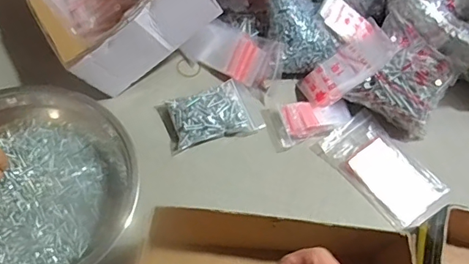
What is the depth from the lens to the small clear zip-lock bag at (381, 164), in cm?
62.0
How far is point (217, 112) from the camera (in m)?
0.619
